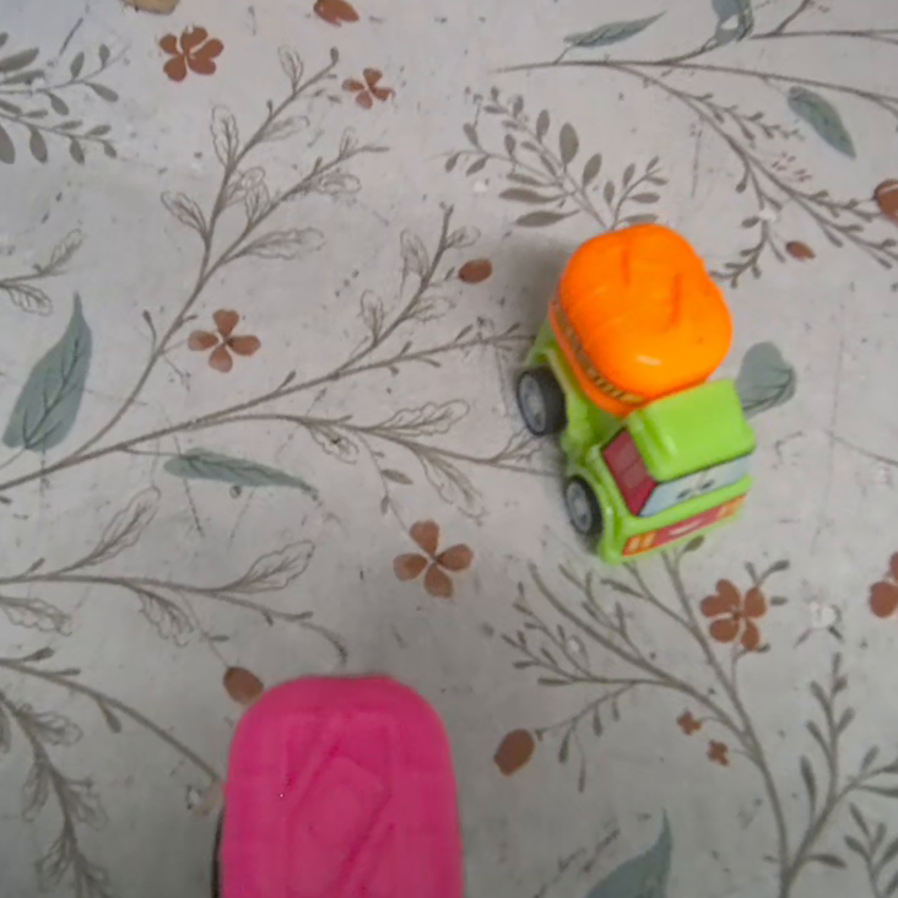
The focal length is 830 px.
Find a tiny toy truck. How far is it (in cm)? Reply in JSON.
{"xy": [614, 388], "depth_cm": 14.2}
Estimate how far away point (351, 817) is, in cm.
8.3
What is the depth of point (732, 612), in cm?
15.7
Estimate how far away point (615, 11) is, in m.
0.22
